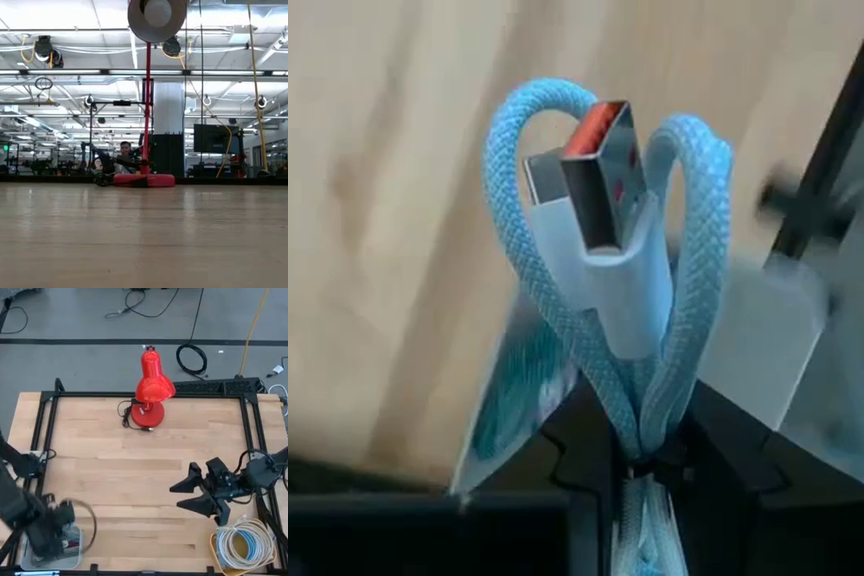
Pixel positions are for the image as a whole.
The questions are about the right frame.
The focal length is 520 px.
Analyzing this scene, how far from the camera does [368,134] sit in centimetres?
27.1

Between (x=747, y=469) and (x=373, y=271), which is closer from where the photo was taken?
(x=747, y=469)

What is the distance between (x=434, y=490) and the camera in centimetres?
31.6

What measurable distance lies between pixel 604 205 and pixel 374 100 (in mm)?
242

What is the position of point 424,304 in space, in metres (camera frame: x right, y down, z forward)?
(-0.085, 0.010, 0.294)

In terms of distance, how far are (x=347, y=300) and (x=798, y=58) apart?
0.960ft

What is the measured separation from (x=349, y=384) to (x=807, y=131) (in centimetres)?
30.9

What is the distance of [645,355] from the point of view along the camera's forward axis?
78 mm

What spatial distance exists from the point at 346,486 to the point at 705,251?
0.298 m

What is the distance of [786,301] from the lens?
0.251 meters

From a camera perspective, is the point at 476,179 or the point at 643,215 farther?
the point at 476,179

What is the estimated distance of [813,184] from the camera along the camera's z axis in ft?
1.046

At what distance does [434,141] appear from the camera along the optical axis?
27.7cm

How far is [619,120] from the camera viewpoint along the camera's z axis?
2.83 inches

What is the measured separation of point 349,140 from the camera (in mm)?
270

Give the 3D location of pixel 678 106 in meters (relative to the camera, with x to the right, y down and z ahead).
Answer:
(0.058, -0.103, 0.294)

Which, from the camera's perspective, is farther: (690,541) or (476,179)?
(476,179)
